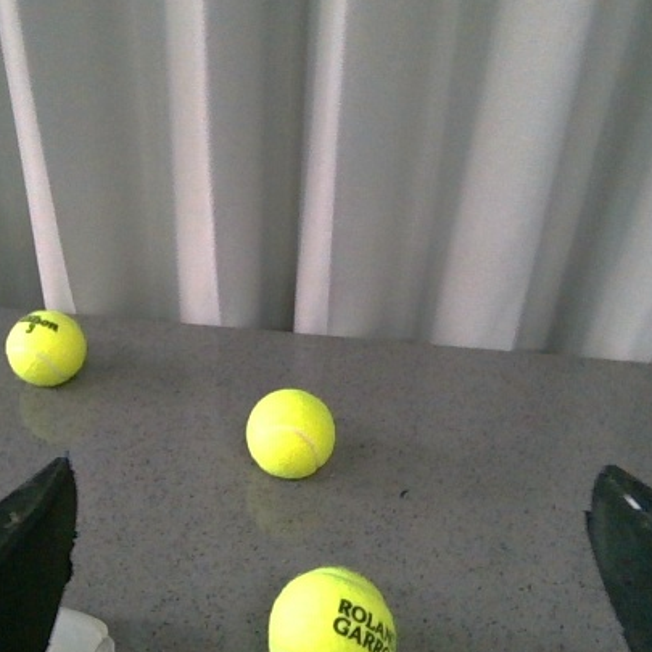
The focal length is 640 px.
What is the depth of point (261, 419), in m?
0.473
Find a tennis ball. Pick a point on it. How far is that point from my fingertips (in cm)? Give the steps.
Where the fingertips would meet: pixel (320, 480), depth ≈ 10.0 cm
Tennis ball: pixel (330, 622), depth ≈ 31.2 cm
Forward = object depth − fingertip depth = 31.2 − 10.0 = 21.2 cm
Right of the fingertips ≈ 2.2 cm
Down from the fingertips ≈ 11.7 cm
Distance = √(forward² + right² + down²) = √(21.2² + 2.2² + 11.7²) = 24.3 cm
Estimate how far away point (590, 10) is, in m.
0.512
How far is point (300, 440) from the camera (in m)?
0.461
